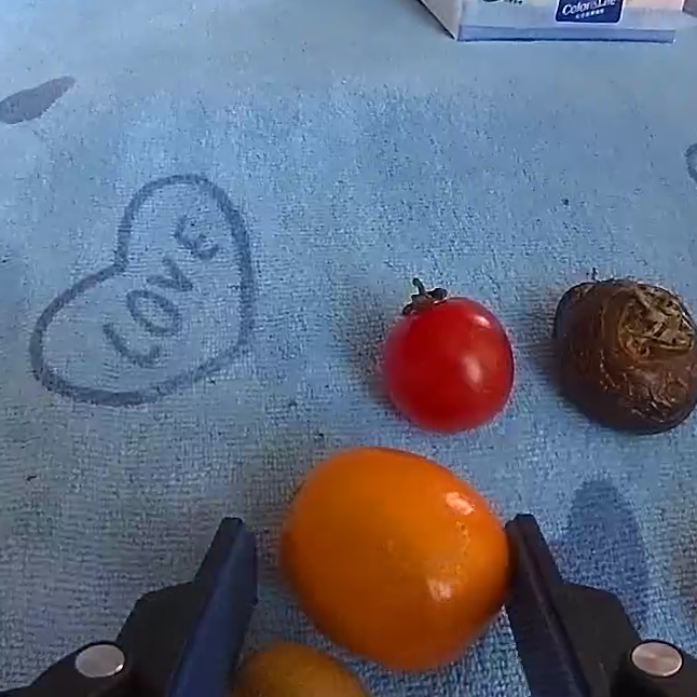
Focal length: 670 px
(1) Compared with the dark brown fruit near (x=630, y=356), is the large orange near (x=396, y=559) on the right or the left in the picture? Answer in JSON.
Solution: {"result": "left"}
(2) When the large orange near (x=396, y=559) is moved to the cherry tomato near (x=447, y=365), is the motion up or down in the image? Answer in JSON.
Solution: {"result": "up"}
(3) Which direction, right or left, gets the cherry tomato near (x=447, y=365) over to the dark brown fruit near (x=630, y=356)? Answer in JSON.
Solution: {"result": "right"}
(4) Should the large orange near (x=396, y=559) go down or up in the frame in order to reach the dark brown fruit near (x=630, y=356)? Answer in JSON.
Solution: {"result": "up"}
(5) From this view, does the cherry tomato near (x=447, y=365) appear wider than 0.01m? Answer in JSON.
Solution: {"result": true}
